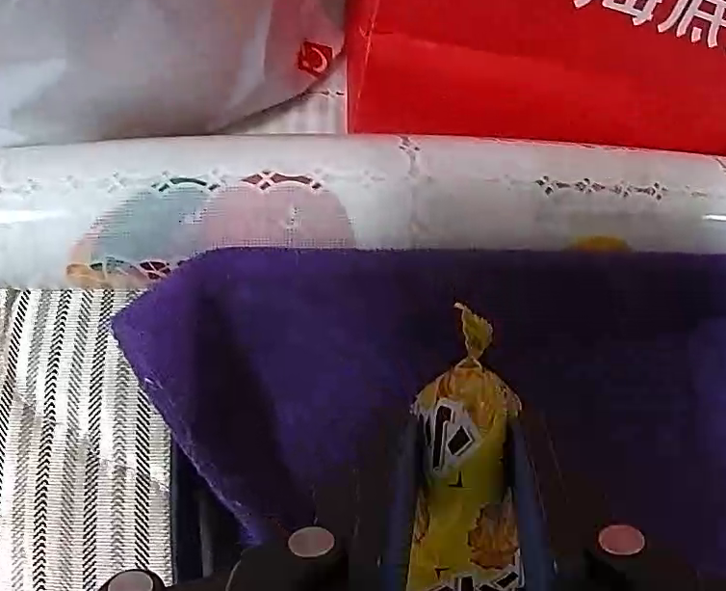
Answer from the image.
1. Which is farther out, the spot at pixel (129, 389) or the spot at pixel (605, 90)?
the spot at pixel (605, 90)
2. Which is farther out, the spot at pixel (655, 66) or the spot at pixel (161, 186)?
the spot at pixel (655, 66)
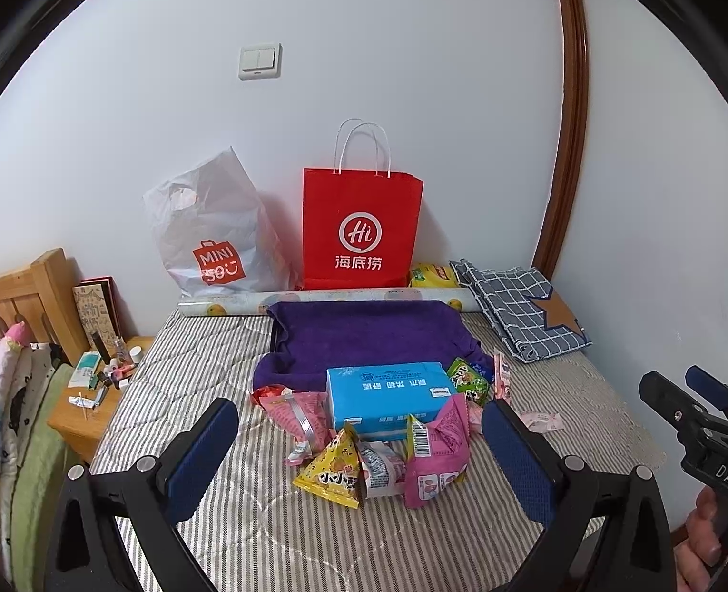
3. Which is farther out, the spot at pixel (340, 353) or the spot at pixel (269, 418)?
the spot at pixel (340, 353)
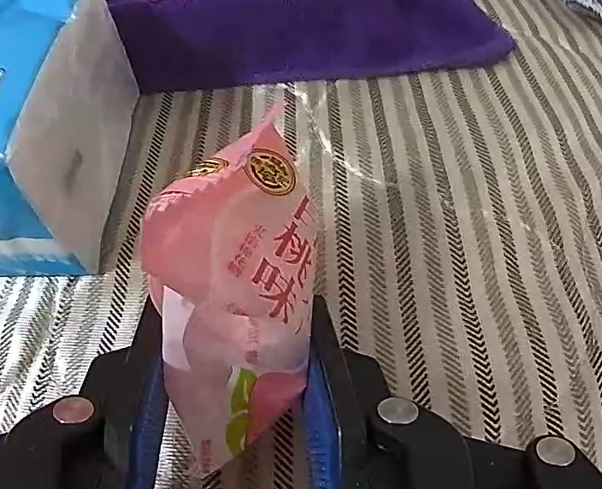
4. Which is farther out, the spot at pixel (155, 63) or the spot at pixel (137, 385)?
the spot at pixel (155, 63)
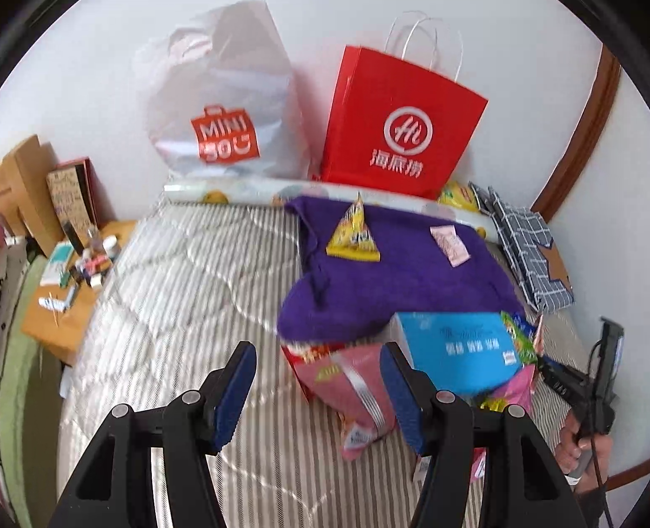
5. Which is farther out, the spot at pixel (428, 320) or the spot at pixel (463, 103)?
the spot at pixel (463, 103)
